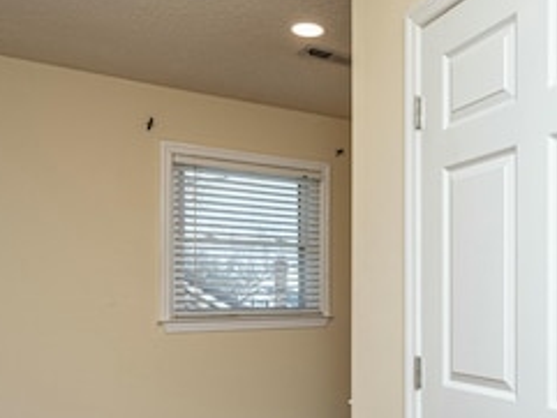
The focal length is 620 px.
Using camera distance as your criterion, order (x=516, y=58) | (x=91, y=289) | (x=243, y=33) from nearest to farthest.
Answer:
(x=516, y=58) → (x=243, y=33) → (x=91, y=289)

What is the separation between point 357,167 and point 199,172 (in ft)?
6.28

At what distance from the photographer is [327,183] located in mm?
4333

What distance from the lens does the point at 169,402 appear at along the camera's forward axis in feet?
12.2

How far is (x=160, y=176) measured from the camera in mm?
3876

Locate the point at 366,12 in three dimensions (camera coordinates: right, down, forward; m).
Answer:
(0.33, -0.67, 2.26)

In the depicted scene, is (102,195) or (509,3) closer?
(509,3)

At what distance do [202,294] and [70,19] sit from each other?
5.24ft

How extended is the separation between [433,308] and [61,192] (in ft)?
8.19

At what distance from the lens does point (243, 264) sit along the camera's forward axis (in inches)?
160

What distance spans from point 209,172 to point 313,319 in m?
1.15

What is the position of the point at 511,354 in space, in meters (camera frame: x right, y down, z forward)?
(0.57, 0.36, 1.41)

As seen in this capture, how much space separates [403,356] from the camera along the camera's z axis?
1.85 metres

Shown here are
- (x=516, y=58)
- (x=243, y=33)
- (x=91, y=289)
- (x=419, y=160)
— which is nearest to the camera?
(x=516, y=58)

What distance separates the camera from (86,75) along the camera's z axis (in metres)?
3.81

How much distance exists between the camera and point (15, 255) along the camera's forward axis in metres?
3.55

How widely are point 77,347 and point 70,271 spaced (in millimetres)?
411

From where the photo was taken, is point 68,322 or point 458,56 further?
point 68,322

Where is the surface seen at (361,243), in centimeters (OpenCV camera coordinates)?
(30, 12, 216)

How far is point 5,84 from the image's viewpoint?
365 centimetres

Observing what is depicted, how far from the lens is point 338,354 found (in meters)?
4.22

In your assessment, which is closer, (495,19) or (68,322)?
(495,19)

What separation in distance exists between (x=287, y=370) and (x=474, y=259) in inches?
106
